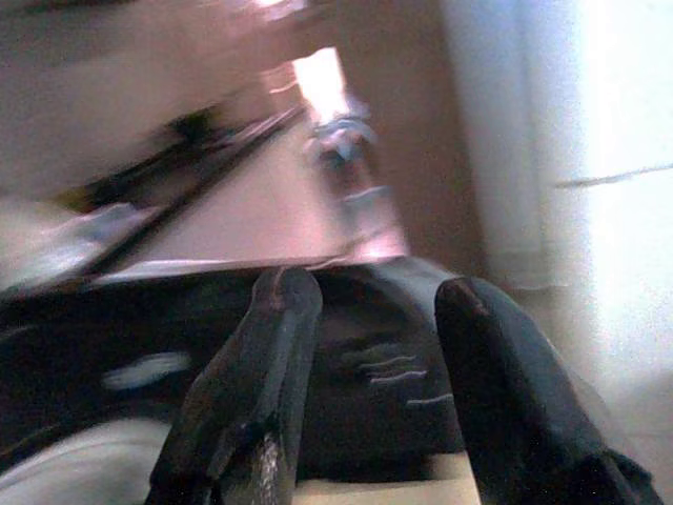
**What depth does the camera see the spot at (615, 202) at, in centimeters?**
around 27cm

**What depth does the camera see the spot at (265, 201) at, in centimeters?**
around 87cm

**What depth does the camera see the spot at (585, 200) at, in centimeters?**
around 27cm

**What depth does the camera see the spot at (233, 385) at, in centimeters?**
around 6cm

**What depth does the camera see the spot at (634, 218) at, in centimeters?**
around 27cm

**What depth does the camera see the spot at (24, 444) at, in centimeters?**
around 30cm

